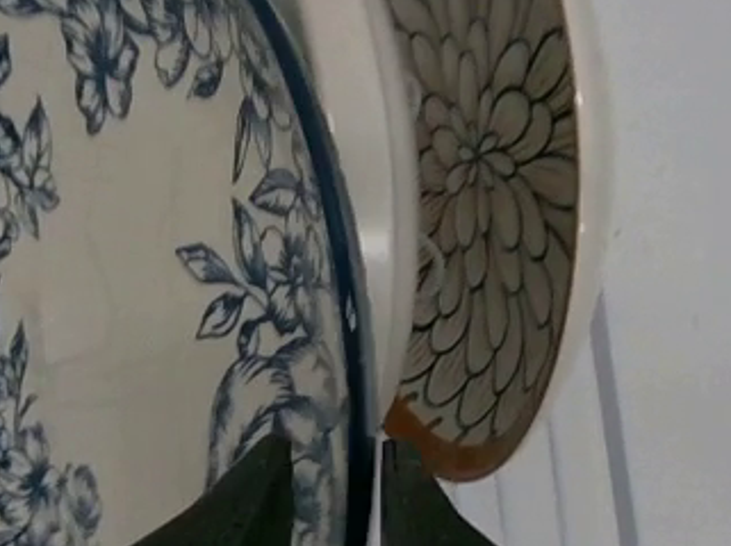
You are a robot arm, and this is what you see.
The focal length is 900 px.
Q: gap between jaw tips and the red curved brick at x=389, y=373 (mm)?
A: No red curved brick visible.
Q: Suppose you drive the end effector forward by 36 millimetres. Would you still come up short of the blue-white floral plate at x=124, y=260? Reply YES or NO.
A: YES.
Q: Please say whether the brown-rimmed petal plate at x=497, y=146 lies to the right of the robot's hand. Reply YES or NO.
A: YES.
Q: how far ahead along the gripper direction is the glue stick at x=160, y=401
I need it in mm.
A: Not in the image.
